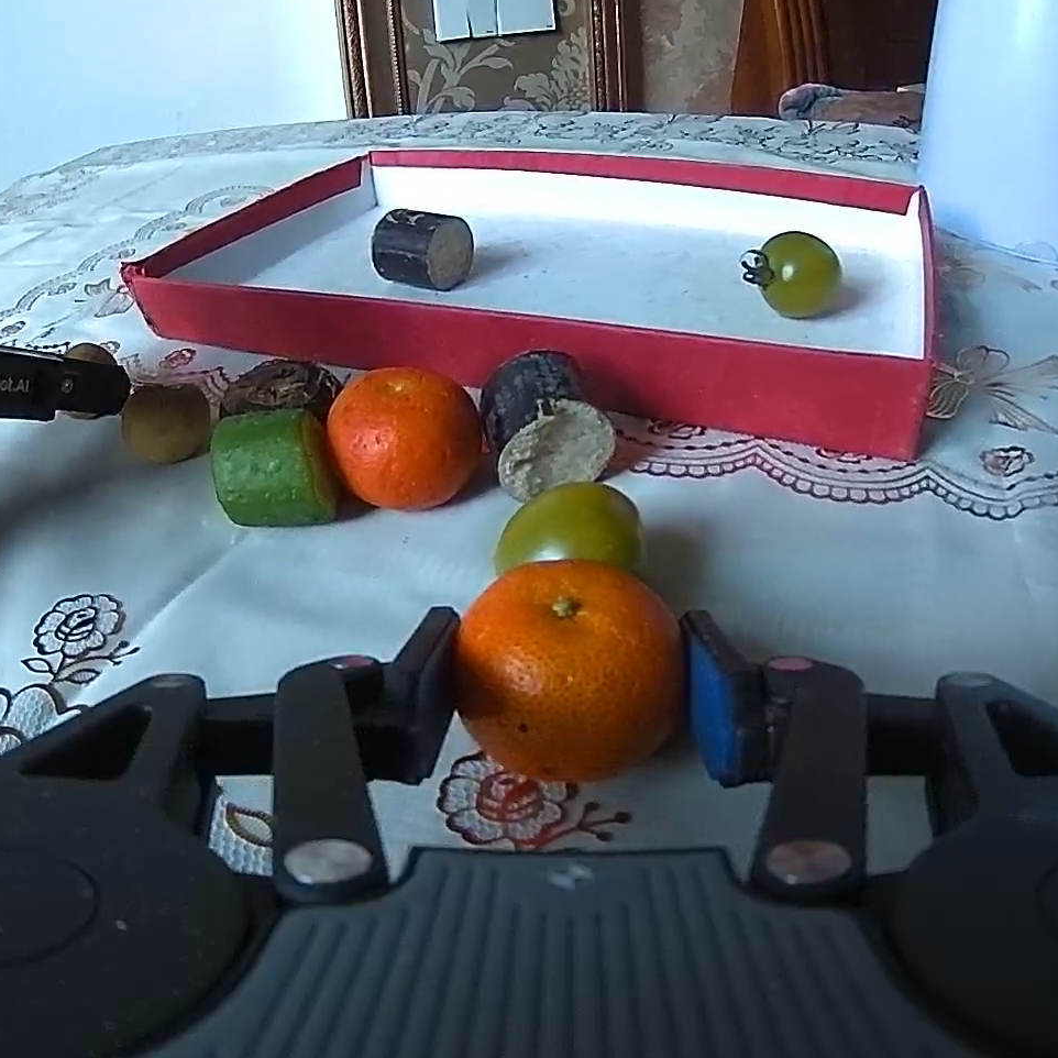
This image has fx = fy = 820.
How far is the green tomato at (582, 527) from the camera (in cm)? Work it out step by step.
Actual size: about 3.0 cm
Edges: (505, 527), (641, 527)
Apparent size = 641 - 505 = 136 px
Distance = focal length * actual size / apparent size = 820 * 3.0 / 136 = 18.1 cm
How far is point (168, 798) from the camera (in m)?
0.07
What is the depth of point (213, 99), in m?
0.97
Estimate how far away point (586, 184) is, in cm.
42.3
